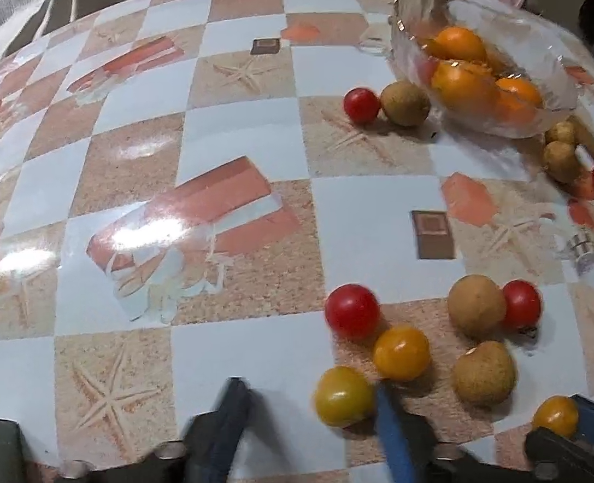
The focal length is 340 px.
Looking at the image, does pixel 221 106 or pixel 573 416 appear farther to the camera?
pixel 221 106

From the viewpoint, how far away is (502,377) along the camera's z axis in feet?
0.324

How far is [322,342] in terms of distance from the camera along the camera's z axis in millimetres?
128

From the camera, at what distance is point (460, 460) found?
2.52 inches

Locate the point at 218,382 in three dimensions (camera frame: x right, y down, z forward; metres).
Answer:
(-0.031, 0.054, 0.121)

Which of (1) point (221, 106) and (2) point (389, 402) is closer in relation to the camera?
(2) point (389, 402)

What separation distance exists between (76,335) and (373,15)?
1.033 feet

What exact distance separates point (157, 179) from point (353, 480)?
0.167 metres

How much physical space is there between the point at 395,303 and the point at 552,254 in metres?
0.100

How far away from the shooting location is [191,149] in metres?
0.172

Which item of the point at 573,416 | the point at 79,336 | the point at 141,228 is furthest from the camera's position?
the point at 141,228

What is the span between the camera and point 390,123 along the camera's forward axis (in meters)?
0.179

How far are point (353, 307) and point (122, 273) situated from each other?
10.5 cm

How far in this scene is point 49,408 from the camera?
0.113m

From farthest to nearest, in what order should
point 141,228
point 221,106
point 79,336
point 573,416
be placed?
point 221,106 → point 141,228 → point 79,336 → point 573,416

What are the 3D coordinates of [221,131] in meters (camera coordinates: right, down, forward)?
(-0.042, -0.062, 0.177)

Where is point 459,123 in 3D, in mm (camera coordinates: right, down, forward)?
(96, -75, 179)

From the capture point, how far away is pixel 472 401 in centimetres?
10.4

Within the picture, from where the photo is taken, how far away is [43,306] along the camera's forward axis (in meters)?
0.135

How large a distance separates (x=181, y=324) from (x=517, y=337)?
15.0 centimetres

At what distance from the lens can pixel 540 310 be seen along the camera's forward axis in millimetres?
115

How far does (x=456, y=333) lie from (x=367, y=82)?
15.8 centimetres

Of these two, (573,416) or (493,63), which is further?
(493,63)
